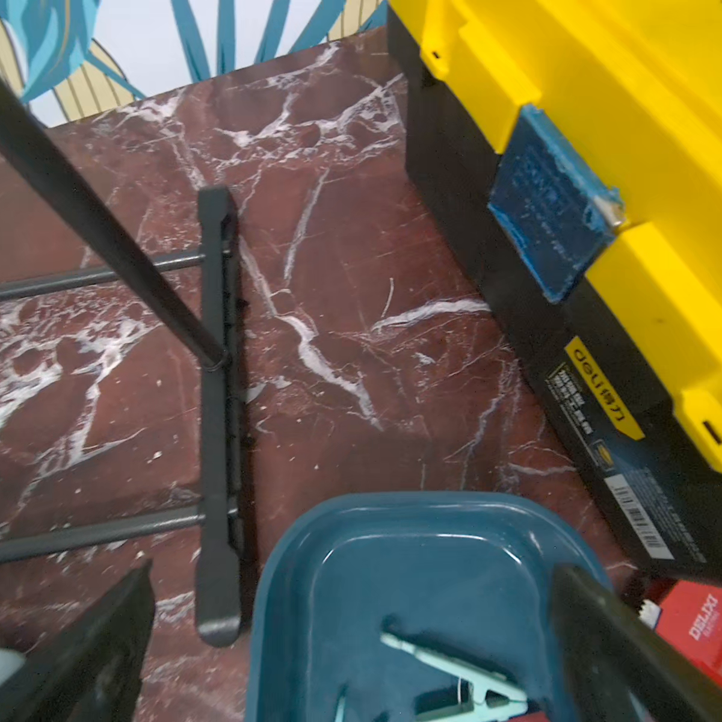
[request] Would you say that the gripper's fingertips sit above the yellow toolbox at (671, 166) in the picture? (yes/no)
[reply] no
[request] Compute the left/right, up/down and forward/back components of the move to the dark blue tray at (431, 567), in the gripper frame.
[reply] right 4.7 cm / down 12.8 cm / forward 10.3 cm
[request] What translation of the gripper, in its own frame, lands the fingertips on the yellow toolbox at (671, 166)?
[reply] right 10.3 cm / up 8.0 cm / forward 8.2 cm
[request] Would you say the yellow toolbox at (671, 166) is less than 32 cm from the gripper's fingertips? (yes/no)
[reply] yes
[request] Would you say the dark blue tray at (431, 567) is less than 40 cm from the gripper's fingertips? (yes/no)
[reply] yes
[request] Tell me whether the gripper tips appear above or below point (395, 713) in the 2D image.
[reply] above
